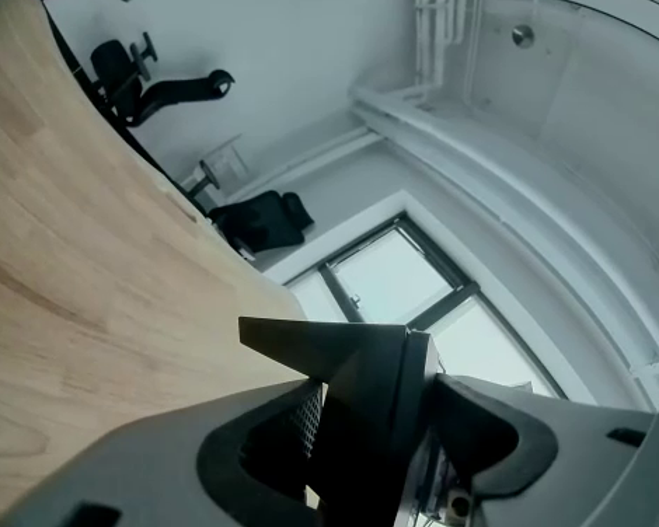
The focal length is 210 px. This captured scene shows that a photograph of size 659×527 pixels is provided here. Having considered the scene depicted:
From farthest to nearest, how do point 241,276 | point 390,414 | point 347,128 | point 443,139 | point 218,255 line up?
1. point 347,128
2. point 443,139
3. point 241,276
4. point 218,255
5. point 390,414

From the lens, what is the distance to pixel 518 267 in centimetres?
104.7

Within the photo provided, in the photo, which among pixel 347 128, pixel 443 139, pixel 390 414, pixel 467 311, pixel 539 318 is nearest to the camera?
pixel 390 414

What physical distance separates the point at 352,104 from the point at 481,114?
1.415 metres

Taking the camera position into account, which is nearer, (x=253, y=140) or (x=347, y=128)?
(x=253, y=140)

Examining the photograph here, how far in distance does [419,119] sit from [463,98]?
1.189 m

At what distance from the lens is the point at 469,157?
1.161m

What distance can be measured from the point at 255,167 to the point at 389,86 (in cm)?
169.1

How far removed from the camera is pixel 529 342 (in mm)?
999

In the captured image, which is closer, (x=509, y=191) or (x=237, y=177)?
(x=509, y=191)

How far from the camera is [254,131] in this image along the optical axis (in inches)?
72.21

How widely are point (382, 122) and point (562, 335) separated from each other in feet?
7.221

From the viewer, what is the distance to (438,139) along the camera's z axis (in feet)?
4.378

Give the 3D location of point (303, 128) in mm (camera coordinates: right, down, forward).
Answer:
(-304, -1365, 1994)

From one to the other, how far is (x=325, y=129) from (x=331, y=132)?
73 mm

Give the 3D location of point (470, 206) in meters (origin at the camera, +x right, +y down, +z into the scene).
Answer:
(1.031, -0.444, 1.336)

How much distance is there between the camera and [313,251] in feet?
5.761

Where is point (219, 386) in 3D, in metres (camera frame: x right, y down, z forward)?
(-0.178, 0.185, 0.294)

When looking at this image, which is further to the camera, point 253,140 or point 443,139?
point 253,140

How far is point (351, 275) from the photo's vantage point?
71.39 inches

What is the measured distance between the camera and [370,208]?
1.691 meters

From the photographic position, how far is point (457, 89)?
177.6cm
